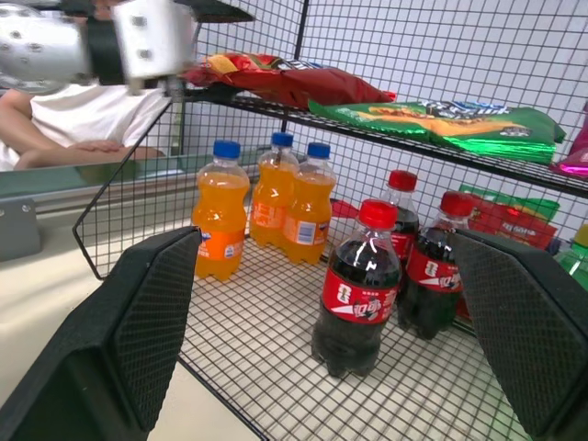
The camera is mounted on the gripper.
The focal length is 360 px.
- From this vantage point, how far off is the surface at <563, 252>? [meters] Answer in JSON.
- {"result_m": 0.319}
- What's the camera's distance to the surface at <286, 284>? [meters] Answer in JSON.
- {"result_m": 0.443}
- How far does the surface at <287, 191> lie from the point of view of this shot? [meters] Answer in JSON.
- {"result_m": 0.480}
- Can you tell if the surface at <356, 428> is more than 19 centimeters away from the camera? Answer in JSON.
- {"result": true}
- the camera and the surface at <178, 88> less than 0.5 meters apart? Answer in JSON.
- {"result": true}
